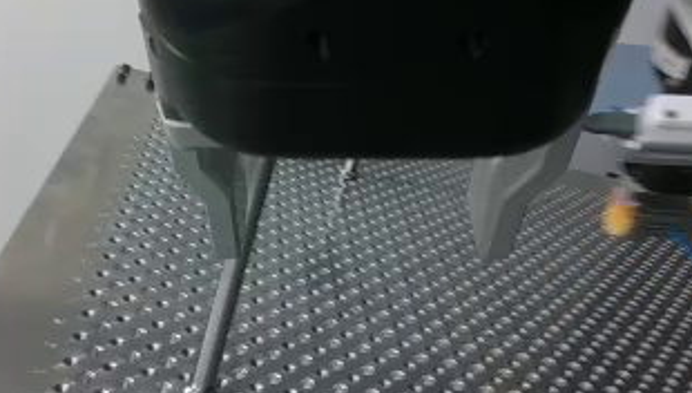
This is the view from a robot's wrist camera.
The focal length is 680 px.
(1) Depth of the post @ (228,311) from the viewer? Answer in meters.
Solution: Looks like 0.331 m.
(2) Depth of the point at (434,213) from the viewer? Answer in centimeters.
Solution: Estimated at 64.3 cm.
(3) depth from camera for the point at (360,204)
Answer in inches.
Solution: It's about 24.2 in away.
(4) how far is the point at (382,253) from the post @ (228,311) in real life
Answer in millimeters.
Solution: Around 234 mm.
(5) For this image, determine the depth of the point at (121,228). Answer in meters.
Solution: Depth: 0.471 m.
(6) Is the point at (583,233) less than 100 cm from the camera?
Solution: yes
